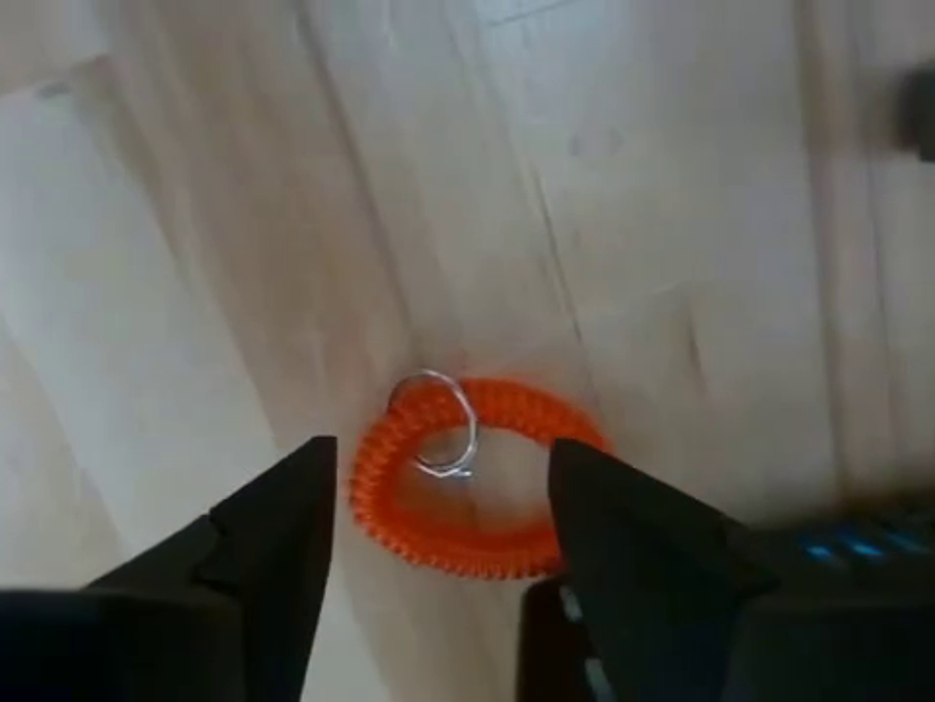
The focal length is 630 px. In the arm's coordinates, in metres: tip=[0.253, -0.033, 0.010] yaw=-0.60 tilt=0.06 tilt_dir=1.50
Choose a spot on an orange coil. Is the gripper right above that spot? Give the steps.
Orange coil: at (468, 552)
Going straight down, the gripper lands at: (439, 417)
Gap right in the picture ≈ 0.006 m
Gap up in the picture ≈ -0.031 m
Picture right, in the arm's axes = (cos(yaw), sin(yaw)) = (cos(-0.60), sin(-0.60)) = (0.825, -0.565)
Picture up, in the arm's axes = (-sin(yaw), cos(yaw)) = (0.565, 0.825)
Move = gap right × picture right + gap up × picture up = 0.006 × (0.825, -0.565) + (-0.031) × (0.565, 0.825) = (-0.013, -0.029) m
Target = tip + move = (0.253, -0.033) + (-0.013, -0.029) = (0.240, -0.062) m
Distance to move = √((-0.013)² + (-0.029)²) = 0.032 m
Lined up (within 0.02 m)? 0.032 ≥ 0.02, so no
